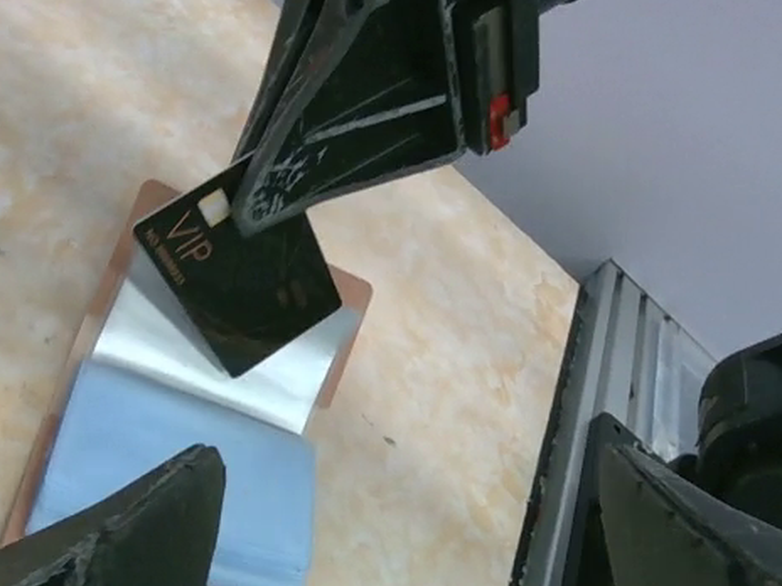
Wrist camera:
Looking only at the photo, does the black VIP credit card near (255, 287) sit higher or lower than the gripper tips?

Higher

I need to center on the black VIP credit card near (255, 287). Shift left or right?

Left

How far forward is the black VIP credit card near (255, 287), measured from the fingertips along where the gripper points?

Approx. 0.110 meters

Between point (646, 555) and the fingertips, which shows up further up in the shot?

The fingertips

